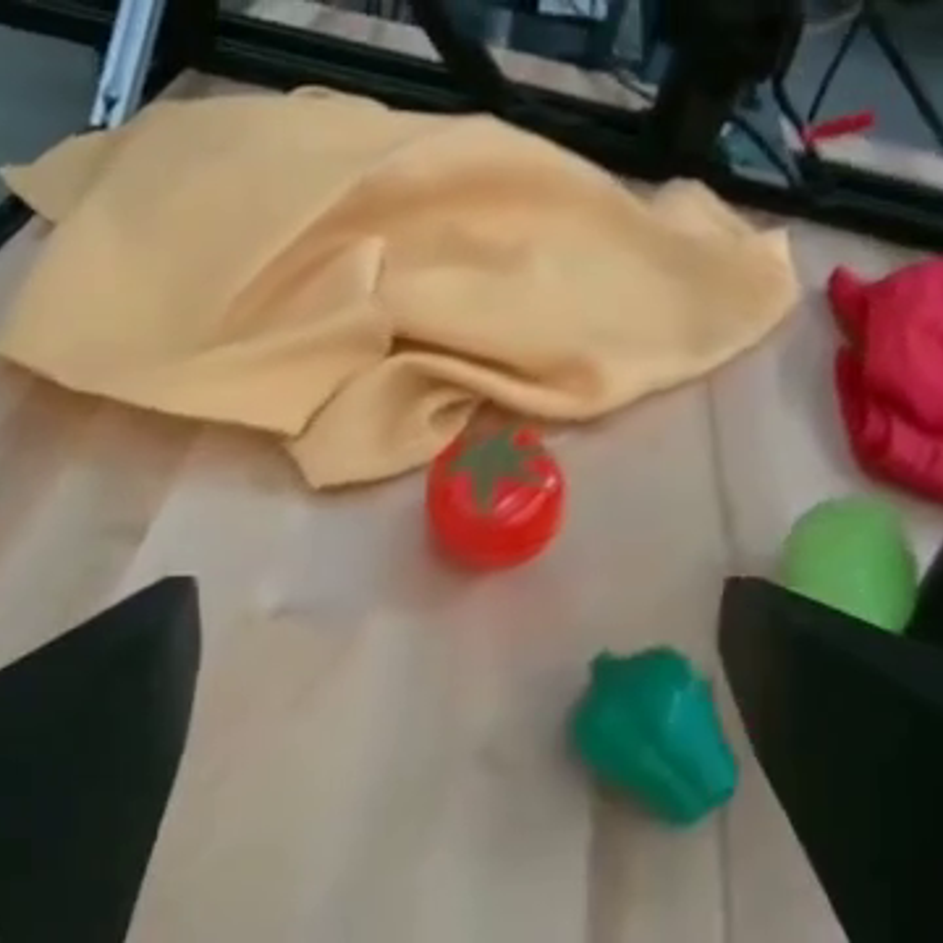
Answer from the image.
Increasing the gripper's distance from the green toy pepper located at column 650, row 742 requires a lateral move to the left.
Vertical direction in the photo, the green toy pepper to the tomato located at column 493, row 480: up.
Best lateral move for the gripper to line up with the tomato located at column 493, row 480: right.
